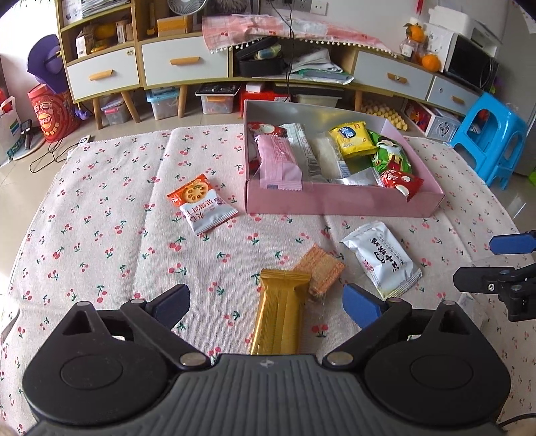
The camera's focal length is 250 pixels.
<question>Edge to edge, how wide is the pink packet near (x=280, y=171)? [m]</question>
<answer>0.034 m</answer>
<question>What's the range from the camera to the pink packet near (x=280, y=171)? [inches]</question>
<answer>8.9 in</answer>
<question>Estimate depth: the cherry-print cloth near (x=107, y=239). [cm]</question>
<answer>22.8 cm</answer>
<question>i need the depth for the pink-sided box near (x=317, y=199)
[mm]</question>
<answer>249 mm</answer>
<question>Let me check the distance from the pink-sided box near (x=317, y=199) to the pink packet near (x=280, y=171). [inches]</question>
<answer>2.0 in</answer>
